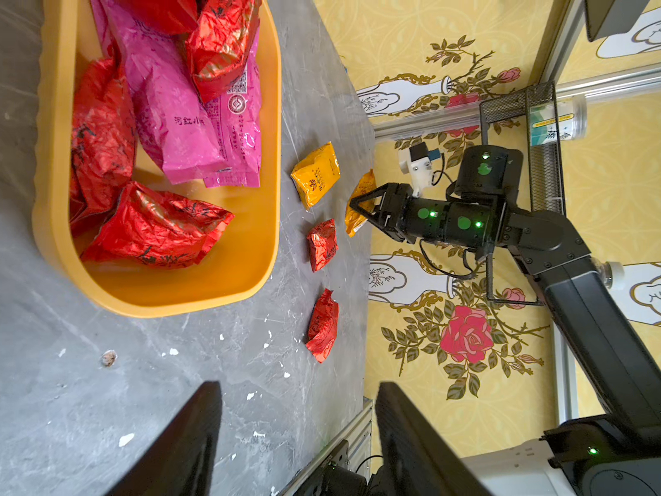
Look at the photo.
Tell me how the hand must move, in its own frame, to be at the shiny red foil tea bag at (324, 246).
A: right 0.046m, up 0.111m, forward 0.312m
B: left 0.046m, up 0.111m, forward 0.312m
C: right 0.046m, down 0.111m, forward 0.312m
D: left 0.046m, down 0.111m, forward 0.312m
C
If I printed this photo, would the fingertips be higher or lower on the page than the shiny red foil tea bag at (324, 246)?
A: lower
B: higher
A
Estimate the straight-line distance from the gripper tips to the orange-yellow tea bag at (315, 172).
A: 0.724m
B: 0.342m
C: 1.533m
B
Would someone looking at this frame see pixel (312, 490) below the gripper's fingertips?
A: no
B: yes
B
